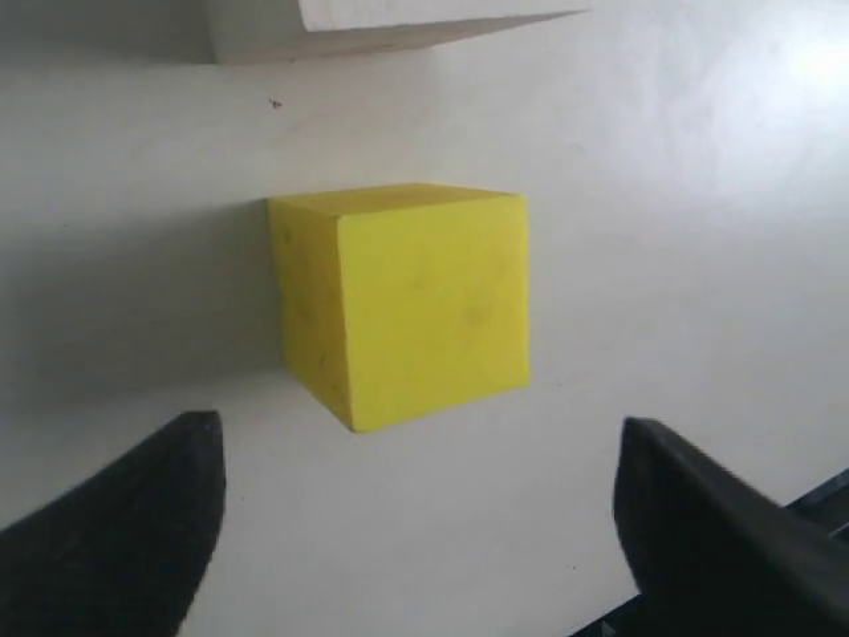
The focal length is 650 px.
Compared with the large pale wood cube at (252, 29), the jaws are further to the right in the image.
In this picture, the large pale wood cube at (252, 29) is positioned, with respect to the yellow cube at (402, 278), to the left.
Toward the yellow cube at (402, 278), the large pale wood cube at (252, 29) must move in the image in this vertical direction: down.
